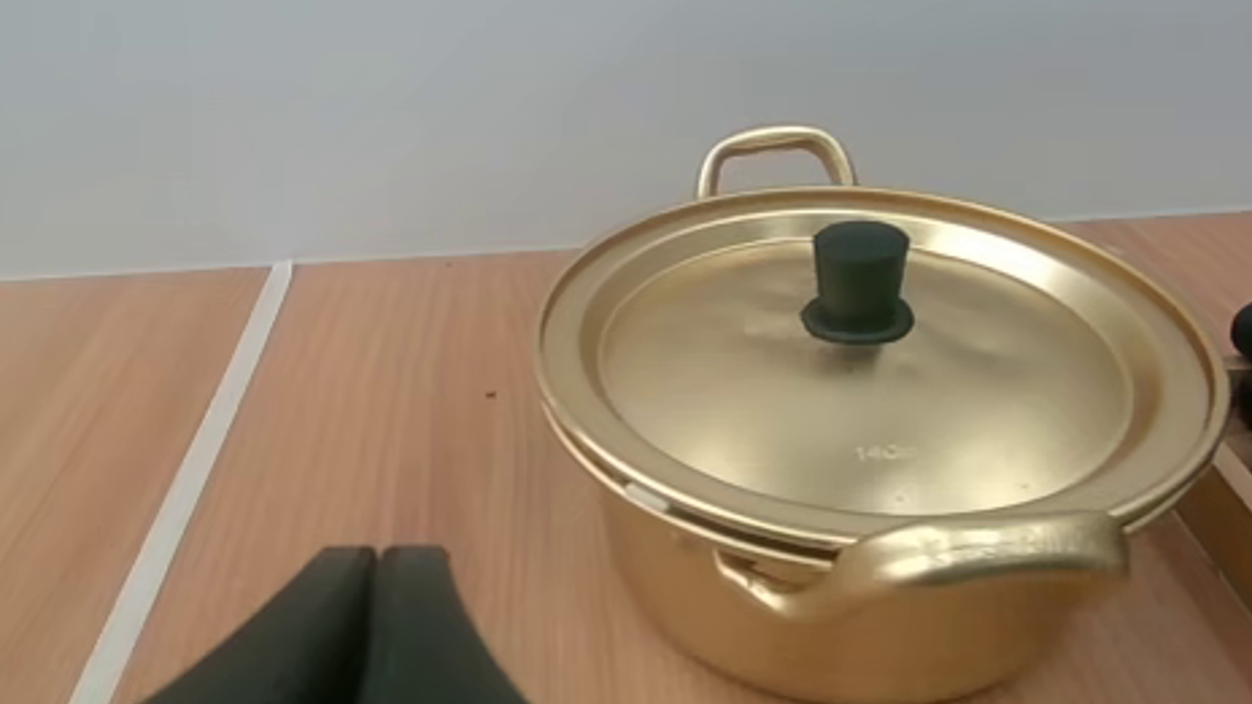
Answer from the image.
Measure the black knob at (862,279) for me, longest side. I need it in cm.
About 3.1 cm.
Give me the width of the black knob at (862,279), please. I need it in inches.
About 0.8 in.
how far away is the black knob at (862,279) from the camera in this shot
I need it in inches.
About 10.2 in.
